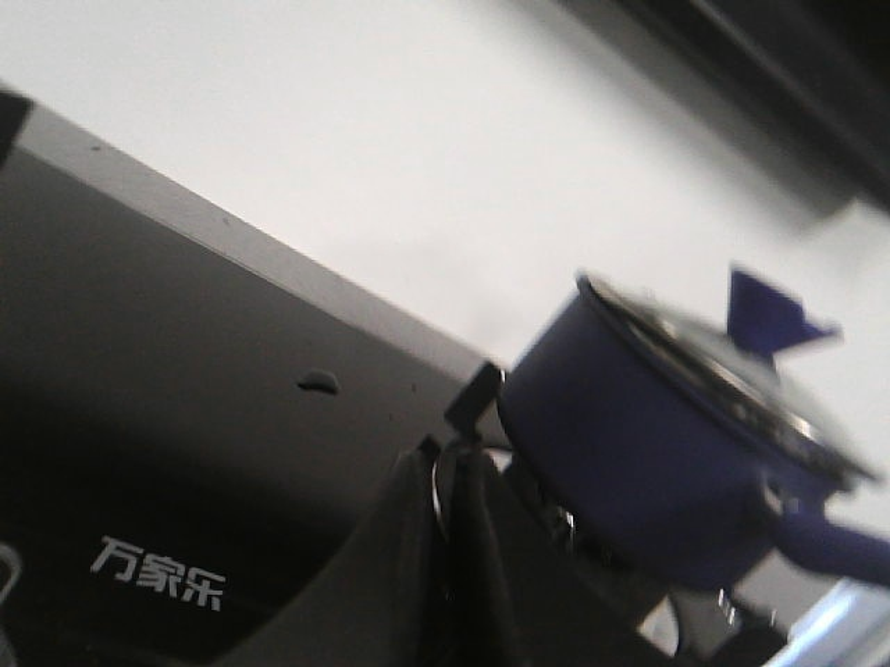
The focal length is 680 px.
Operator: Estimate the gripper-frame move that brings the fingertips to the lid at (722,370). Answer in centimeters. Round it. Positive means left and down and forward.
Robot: [-12, 5, 16]
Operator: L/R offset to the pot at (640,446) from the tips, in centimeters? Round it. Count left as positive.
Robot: -9
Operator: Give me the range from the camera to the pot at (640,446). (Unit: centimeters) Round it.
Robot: 30
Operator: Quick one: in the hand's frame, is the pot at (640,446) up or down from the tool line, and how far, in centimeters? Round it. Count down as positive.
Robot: 9
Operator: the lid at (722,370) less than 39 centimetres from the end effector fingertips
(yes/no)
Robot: yes
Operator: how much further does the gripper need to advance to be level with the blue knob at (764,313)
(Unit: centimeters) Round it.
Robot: 21
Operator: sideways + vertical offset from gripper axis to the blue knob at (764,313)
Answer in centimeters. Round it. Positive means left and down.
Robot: [-16, 5]
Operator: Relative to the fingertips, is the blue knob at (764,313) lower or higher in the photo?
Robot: higher
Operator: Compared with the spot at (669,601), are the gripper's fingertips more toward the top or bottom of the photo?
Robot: top
